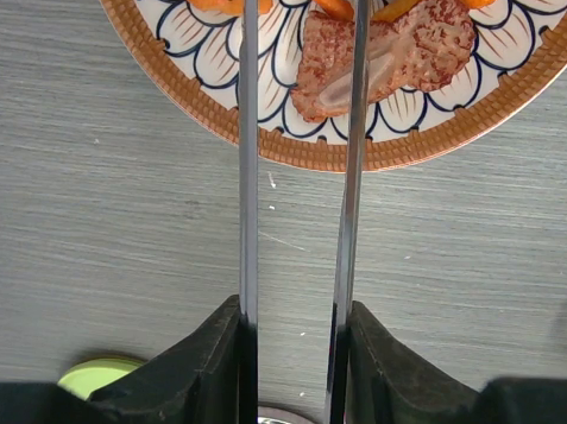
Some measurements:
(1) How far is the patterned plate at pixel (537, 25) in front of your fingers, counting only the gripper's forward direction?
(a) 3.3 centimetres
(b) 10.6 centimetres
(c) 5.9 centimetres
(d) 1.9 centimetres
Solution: b
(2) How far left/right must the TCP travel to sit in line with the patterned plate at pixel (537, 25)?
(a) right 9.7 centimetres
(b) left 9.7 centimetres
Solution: a
